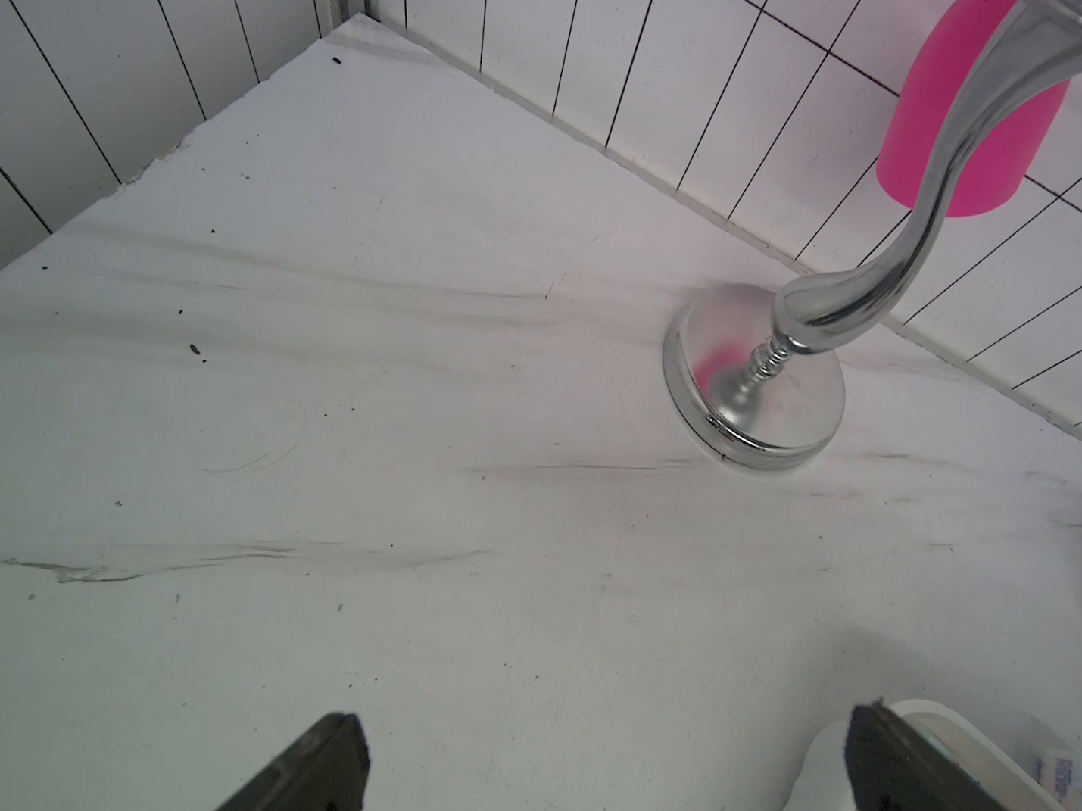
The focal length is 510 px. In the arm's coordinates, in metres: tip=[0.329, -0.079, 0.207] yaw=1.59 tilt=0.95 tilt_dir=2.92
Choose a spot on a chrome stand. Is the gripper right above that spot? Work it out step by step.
Chrome stand: pixel (756, 390)
Where the gripper would land: (471, 711)
Error right in the image ≈ 0.182 m
Error up in the image ≈ 0.194 m
Image right, in the arm's axes = (cos(yaw), sin(yaw)) = (cos(1.59), sin(1.59)) = (-0.019, 1.000)
Image up, in the arm's axes = (-sin(yaw), cos(yaw)) = (-1.000, -0.019)
Move = error right × image right + error up × image up = 0.182 × (-0.019, 1.000) + 0.194 × (-1.000, -0.019) = (-0.197, 0.178) m
New position = tip + move = (0.329, -0.079) + (-0.197, 0.178) = (0.132, 0.099) m
Distance to move = √((-0.197)² + 0.178²) = 0.266 m
Lined up (within 0.02 m)? 0.266 ≥ 0.02, so no
